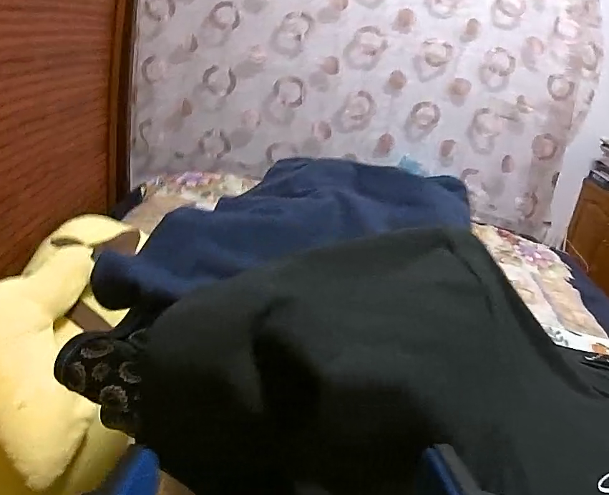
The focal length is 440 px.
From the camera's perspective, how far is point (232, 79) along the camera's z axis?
1.911 m

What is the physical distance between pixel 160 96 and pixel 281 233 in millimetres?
1983

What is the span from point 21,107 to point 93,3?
1.115ft

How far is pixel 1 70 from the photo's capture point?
555mm

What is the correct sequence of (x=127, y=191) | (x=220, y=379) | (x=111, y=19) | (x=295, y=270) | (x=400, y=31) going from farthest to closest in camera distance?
(x=400, y=31) → (x=127, y=191) → (x=111, y=19) → (x=295, y=270) → (x=220, y=379)

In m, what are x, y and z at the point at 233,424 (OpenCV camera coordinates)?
(-0.025, 0.061, 0.143)

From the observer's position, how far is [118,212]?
1110mm

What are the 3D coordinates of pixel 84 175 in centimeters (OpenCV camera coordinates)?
(-51.6, -19.4, 95.4)

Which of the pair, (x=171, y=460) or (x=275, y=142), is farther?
(x=275, y=142)

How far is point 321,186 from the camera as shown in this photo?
0.312 metres

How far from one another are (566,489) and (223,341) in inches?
8.39

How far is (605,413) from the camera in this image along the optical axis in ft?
0.855

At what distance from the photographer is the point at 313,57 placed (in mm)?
1857

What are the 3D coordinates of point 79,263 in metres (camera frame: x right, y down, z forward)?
(-0.229, 0.008, 0.411)

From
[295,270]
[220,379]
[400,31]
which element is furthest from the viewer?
[400,31]

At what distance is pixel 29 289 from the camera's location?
0.341 meters

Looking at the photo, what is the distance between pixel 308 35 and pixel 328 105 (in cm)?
34.4

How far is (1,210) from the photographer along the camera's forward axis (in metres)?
0.633

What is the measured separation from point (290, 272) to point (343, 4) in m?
1.929

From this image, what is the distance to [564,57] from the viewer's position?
1.730m

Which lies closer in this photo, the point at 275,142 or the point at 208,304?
the point at 208,304

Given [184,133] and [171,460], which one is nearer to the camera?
[171,460]

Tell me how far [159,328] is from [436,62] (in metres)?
2.023
